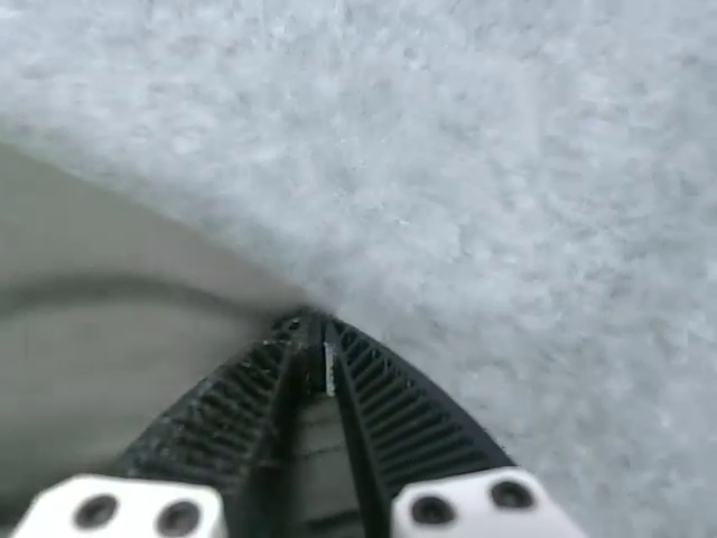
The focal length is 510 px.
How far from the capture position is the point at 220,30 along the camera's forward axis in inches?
5.58

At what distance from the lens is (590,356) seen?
0.150 metres

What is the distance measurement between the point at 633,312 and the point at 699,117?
2.47 inches

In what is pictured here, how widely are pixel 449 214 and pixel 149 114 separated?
0.088 m

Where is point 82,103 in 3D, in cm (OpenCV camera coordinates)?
(-7.3, -4.3, 13.8)

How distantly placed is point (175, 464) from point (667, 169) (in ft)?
0.506

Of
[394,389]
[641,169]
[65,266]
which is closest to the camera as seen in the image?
[394,389]

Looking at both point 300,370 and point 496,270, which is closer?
point 300,370

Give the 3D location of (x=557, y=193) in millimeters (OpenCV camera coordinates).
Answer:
(60, -21, 150)

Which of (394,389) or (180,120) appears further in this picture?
(180,120)

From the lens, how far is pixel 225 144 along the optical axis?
0.464 feet

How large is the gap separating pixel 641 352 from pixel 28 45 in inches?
7.61

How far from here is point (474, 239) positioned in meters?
0.147

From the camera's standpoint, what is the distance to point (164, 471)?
8.2 centimetres

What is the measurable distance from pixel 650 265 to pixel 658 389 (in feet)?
0.122

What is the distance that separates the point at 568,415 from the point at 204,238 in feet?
0.378

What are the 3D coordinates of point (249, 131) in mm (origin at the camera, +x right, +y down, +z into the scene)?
(-29, -37, 142)

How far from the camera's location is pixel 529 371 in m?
0.148

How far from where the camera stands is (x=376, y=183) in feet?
0.475

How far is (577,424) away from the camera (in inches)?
5.87

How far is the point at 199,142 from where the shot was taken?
0.462ft

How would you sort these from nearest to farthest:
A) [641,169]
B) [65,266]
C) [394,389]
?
[394,389]
[65,266]
[641,169]

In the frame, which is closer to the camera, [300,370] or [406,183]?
[300,370]
